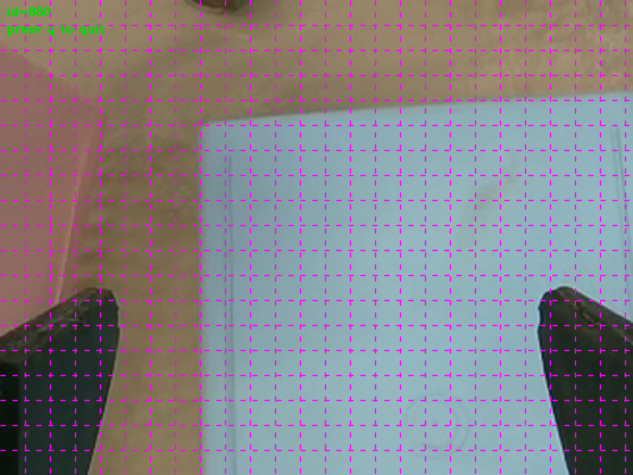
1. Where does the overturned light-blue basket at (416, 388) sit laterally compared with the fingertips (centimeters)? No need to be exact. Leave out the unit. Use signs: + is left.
-3
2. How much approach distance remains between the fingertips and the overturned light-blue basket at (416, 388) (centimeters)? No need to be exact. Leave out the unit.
6
